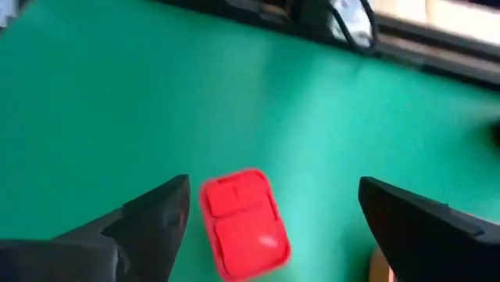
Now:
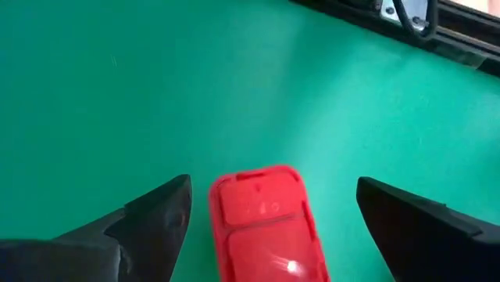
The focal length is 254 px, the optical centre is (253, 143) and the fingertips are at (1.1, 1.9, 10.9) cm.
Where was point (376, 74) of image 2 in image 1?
[336, 82]
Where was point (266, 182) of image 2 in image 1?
[241, 182]
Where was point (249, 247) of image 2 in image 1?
[232, 229]
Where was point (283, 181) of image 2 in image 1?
[252, 180]
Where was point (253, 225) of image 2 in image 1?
[234, 212]
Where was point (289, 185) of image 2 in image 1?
[257, 182]
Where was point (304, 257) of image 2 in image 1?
[272, 231]
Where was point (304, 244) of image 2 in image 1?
[271, 224]
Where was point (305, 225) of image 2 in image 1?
[270, 209]
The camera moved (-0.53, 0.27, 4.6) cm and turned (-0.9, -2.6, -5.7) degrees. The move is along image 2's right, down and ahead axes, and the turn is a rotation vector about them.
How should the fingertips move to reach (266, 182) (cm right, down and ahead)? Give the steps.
Match in image 1: (241, 182)
Lens distortion: small, but the shift is too small to rely on once the turn is undone
Depth ≈ 11.8 cm
Right of the camera = (x - centre x) · depth / focal length = (266 - 253) · 11.8 / 254 = 0.6 cm
Down from the camera = (y - centre y) · depth / focal length = (182 - 143) · 11.8 / 254 = 1.8 cm
From the fingertips = (right, down, depth) - fingertips = (0.6, 1.8, 11.8) - (1.1, 1.9, 10.9) = (-0.5, -0.1, 0.9) cm
Between the fingers? maybe
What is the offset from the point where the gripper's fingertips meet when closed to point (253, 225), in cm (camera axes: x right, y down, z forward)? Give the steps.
Match in image 1: (234, 212)
Lens distortion: small
Without the rotation = (234, 212) rotated by (0.9, 2.6, 5.7) degrees = (239, 206)
Disparity in y = 206 - 225 = -19 px
Pixels from centre = 206 - 143 = 63 px
Depth = (focal length · move down - pixels from centre · move ahead) / disparity = (254 · 0.27 - 63 · 4.6) / (-19) = (68.58 - 289.8) / (-19) = -221.22 / (-19) = 11.6 cm
Right of the camera = (x - centre x) · depth / focal length = (253 - 253) · 11.6 / 254 = 0.0 cm
Down from the camera = (y - centre y) · depth / focal length = (225 - 143) · 11.6 / 254 = 3.7 cm
From the fingertips = (right, down, depth) - fingertips = (0.0, 3.7, 11.6) - (1.1, 1.9, 10.9) = (-1.1, 1.8, 0.7) cm
Between the fingers? no
